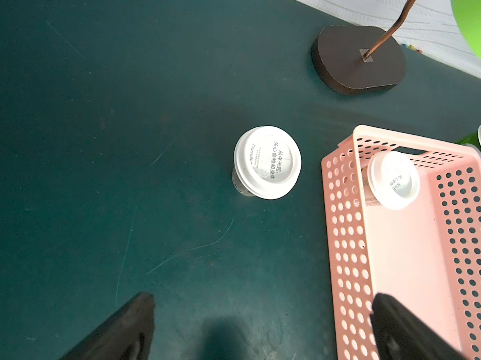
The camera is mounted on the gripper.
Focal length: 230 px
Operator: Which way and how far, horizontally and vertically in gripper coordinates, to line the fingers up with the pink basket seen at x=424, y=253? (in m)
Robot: 0.263 meters to the right, then 0.183 meters down
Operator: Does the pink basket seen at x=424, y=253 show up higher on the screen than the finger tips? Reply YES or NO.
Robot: YES
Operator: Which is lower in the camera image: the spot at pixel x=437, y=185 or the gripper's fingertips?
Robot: the gripper's fingertips
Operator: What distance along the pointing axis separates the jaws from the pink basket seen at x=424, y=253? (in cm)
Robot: 21.8 centimeters
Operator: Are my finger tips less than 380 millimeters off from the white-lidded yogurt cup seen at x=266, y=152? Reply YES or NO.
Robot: YES
